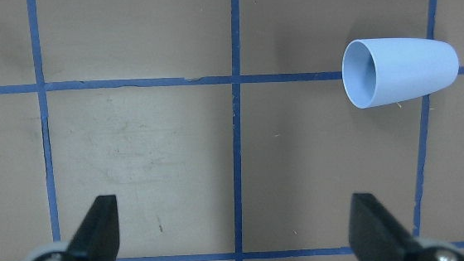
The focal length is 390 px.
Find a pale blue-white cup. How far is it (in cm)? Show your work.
Position in the image: (385, 70)
Endpoints: (399, 38), (401, 100)
Size in pixels = √((401 − 399)² + (100 − 38)²) = 62 px
Physical size ≈ 6.9 cm
Depth = focal length × physical size / size in pixels = 390 × 6.9 / 62 = 43.4 cm
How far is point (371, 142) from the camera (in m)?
0.497
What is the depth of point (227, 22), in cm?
46.5
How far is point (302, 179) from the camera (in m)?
0.503
